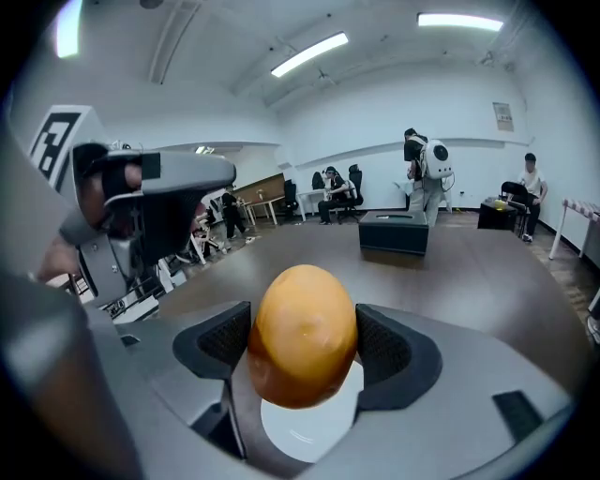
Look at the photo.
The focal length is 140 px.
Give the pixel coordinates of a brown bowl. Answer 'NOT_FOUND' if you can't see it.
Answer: NOT_FOUND
